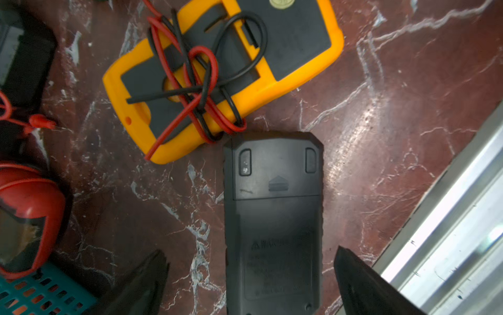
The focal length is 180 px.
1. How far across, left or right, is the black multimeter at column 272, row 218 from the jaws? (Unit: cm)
right: 1.3
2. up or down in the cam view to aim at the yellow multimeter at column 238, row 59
up
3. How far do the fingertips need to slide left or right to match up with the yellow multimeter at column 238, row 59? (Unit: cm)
left: 0.7
